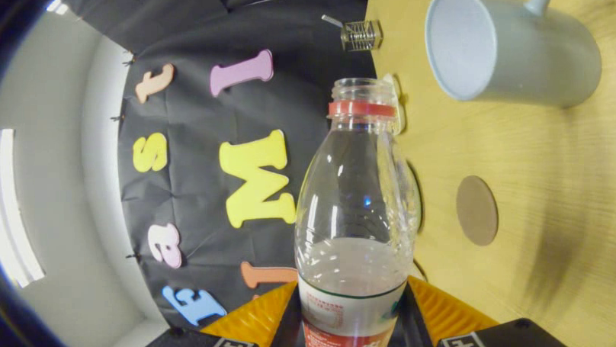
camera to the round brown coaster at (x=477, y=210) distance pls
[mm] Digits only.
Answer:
310
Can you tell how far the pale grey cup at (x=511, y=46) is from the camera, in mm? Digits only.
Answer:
77
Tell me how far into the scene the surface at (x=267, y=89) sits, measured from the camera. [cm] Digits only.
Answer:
88.2
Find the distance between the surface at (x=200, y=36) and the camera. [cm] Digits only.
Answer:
98.5
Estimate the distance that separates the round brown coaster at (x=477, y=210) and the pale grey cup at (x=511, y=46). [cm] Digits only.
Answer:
31.3
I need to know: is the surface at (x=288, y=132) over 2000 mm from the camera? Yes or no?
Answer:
no
